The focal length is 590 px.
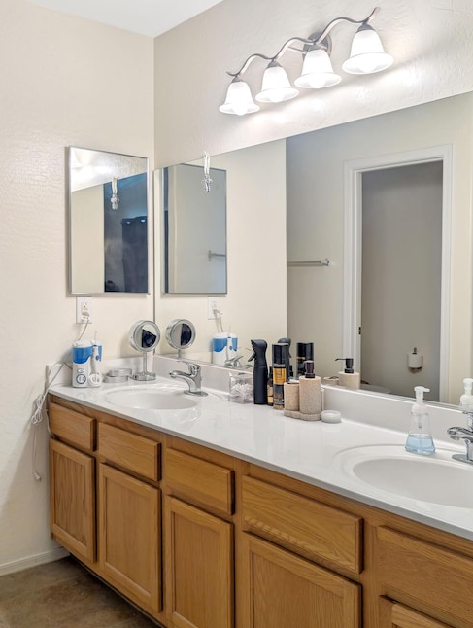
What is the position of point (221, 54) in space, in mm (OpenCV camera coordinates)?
(-63, -1136, 2641)

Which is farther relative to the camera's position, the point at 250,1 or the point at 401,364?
the point at 250,1

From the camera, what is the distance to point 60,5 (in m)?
2.70

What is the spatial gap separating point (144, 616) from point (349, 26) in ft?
7.62

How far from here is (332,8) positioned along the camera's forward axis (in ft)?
7.01

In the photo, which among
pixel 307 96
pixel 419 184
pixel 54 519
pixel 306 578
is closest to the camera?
pixel 306 578

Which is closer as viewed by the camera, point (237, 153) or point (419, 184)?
point (419, 184)

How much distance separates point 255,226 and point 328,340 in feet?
2.09

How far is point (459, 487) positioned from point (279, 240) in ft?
3.98

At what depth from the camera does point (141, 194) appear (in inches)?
119

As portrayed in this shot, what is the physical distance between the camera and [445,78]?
70.7 inches

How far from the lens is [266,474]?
61.8 inches

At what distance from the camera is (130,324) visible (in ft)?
9.81

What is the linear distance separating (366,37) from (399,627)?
1.71 meters

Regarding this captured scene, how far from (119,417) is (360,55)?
1.51 m

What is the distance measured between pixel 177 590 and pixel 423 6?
79.3 inches

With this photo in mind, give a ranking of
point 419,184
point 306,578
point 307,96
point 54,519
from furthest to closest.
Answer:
point 54,519
point 307,96
point 419,184
point 306,578

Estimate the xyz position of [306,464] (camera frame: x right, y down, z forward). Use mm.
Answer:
(181, 388, 1501)

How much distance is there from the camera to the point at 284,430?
188 cm

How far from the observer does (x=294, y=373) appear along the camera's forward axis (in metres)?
2.25

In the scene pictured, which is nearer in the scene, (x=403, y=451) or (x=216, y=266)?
(x=403, y=451)

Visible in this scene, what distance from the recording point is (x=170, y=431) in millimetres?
1917

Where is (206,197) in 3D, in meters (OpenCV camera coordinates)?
(-0.14, -0.54, 2.76)
